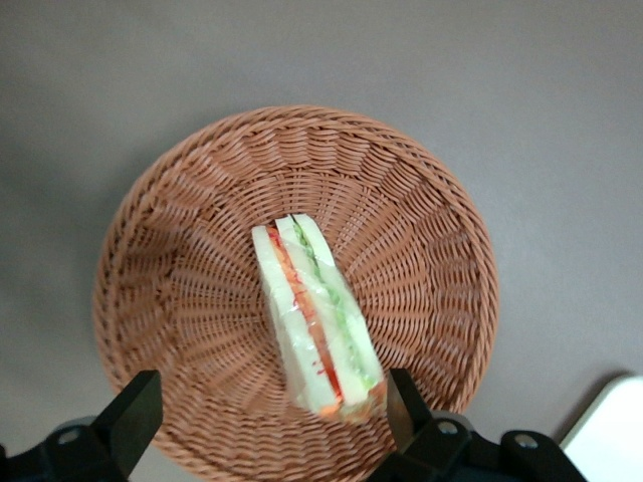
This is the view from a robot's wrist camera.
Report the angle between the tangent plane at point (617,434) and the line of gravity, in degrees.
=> 88 deg
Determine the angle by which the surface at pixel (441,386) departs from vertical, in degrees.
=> 28 deg
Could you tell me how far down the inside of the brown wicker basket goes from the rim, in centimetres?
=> 4 centimeters
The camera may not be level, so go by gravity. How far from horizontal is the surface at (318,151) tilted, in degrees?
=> 60 deg
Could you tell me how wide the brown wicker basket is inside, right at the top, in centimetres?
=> 27 centimeters
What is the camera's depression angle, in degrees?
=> 82 deg
